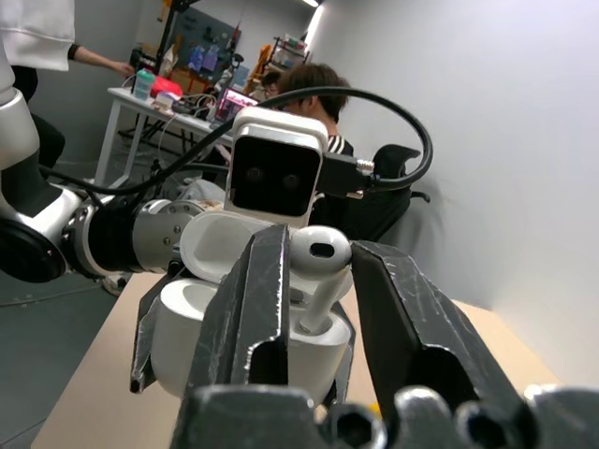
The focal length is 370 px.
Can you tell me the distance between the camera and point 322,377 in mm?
115

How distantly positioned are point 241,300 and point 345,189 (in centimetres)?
13.4

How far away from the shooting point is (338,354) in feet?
0.387

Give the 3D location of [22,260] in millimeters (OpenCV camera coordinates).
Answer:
(-207, 28, 280)

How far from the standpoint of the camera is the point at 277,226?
0.095 metres

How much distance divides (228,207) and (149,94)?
5.971 feet

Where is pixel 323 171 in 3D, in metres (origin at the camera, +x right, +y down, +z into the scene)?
(0.014, -0.026, 0.186)

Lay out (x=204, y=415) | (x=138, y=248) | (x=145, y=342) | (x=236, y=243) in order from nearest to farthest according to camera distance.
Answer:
(x=204, y=415), (x=145, y=342), (x=236, y=243), (x=138, y=248)

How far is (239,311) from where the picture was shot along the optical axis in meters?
0.063

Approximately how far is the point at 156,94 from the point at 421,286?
1.961 meters

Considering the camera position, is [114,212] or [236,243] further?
[114,212]

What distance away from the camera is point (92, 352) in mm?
317

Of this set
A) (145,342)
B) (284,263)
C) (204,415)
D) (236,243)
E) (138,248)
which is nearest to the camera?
(204,415)

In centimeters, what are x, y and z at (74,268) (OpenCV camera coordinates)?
(-18.2, 3.7, 30.3)

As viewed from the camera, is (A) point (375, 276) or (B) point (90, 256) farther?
(B) point (90, 256)

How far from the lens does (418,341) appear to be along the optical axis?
0.060 meters

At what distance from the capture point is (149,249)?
10.82 inches

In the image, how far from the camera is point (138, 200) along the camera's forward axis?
0.921 feet

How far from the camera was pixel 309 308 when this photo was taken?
0.390 ft

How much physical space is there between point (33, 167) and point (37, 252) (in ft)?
0.210

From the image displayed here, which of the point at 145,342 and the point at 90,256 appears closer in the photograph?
the point at 145,342

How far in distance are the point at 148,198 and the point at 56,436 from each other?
17.6 cm
